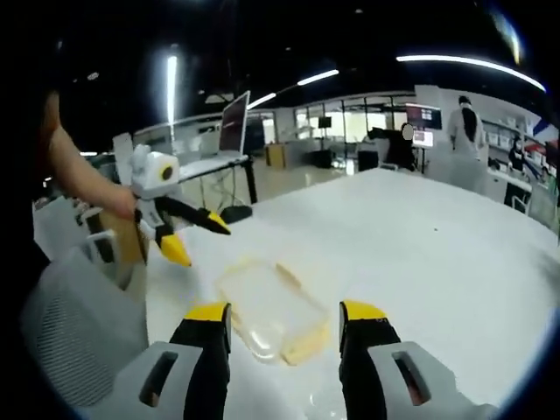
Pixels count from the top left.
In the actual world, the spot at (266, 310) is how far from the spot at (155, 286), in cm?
22 cm.
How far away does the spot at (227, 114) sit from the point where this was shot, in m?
0.75 m.
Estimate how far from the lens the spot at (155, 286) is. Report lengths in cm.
28 cm.
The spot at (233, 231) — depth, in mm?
456 mm.
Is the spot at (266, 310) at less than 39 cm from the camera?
Yes.
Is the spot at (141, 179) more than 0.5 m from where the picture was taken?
No.
